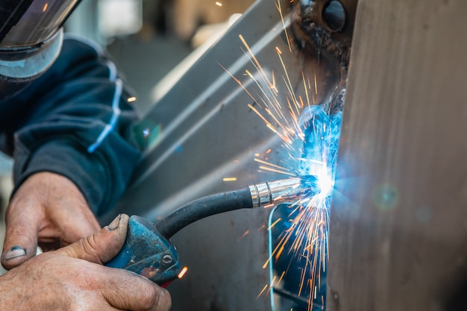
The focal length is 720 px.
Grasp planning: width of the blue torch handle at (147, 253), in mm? 41 mm.
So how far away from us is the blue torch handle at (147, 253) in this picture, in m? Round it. 0.62 m.
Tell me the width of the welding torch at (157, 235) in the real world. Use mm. 57 mm.
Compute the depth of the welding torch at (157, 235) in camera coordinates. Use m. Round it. 0.62 m.
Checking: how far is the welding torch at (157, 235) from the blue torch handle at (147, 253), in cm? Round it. 2 cm.
